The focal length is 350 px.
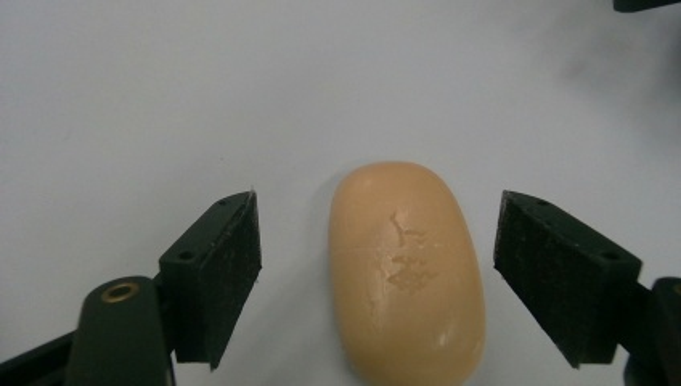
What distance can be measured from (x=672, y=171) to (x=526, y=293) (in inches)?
6.41

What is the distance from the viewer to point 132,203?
0.161 metres

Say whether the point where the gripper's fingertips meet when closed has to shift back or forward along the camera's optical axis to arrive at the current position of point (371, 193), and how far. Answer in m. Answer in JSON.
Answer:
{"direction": "forward", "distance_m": 0.030}

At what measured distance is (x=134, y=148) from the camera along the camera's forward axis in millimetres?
174

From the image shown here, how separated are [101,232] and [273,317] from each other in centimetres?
8.7

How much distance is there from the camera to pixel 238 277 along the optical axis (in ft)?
0.273

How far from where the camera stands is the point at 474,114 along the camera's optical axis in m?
0.193

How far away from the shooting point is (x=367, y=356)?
0.120m

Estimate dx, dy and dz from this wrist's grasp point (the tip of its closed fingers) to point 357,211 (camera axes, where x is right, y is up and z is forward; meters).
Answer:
(-0.003, 0.000, 0.028)

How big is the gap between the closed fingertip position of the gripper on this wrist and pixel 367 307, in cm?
3.5

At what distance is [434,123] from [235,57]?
0.122 metres

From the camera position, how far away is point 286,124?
18.5cm

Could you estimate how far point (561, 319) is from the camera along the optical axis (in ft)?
0.246

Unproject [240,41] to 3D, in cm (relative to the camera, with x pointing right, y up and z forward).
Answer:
(-6.1, 9.3, 21.1)

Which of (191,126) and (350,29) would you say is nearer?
(191,126)

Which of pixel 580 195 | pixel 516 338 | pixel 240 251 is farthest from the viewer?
pixel 580 195

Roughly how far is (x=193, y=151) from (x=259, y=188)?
40 mm

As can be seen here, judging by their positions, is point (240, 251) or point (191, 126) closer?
point (240, 251)

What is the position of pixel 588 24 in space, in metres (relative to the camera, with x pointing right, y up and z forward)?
(0.165, 0.112, 0.231)

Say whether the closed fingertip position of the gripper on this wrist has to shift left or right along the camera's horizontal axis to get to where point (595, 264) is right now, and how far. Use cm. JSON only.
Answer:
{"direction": "right", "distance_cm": 3.9}

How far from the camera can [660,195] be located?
175 millimetres

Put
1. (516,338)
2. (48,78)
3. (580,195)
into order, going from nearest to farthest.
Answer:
(516,338) → (580,195) → (48,78)

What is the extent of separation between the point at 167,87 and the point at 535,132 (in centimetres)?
20.4

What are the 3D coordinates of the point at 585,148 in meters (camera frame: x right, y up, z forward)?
(0.131, 0.024, 0.185)

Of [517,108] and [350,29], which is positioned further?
[350,29]

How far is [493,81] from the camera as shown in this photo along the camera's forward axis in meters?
0.205

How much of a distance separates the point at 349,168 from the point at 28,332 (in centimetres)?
14.8
